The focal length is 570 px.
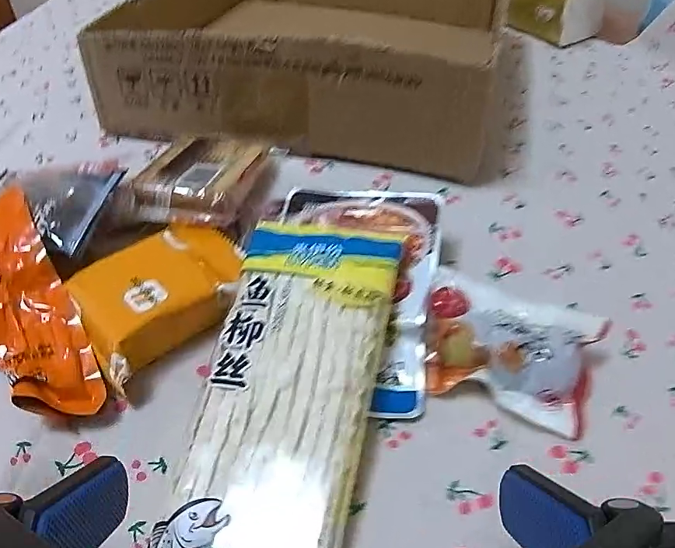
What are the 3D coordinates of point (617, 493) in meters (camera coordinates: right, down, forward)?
(0.113, 0.085, 0.200)

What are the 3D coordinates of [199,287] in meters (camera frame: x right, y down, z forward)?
(-0.058, 0.005, 0.239)

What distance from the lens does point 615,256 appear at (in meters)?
0.30

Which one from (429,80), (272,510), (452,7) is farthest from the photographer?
(452,7)

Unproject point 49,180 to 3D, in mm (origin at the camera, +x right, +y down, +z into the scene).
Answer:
(-149, -51, 273)

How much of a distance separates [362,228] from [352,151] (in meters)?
0.09

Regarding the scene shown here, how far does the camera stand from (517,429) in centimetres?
22.1

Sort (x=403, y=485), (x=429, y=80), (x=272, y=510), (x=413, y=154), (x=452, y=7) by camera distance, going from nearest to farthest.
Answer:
(x=272, y=510)
(x=403, y=485)
(x=429, y=80)
(x=413, y=154)
(x=452, y=7)

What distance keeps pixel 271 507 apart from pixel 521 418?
108 mm

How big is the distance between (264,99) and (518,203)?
0.518 ft

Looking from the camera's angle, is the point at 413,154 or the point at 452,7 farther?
the point at 452,7

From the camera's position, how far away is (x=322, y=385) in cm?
21.2

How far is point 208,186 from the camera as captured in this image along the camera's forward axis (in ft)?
0.92

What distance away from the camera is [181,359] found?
24.5 centimetres

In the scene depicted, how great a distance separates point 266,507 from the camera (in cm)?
18.3

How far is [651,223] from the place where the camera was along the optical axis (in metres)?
0.32

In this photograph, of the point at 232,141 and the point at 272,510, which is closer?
the point at 272,510

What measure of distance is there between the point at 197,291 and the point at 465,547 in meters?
0.15

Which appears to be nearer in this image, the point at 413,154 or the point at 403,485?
the point at 403,485

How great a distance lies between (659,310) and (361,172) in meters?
0.19

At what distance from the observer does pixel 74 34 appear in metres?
0.53

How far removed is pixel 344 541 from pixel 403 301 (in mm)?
103

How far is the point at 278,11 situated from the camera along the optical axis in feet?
1.65
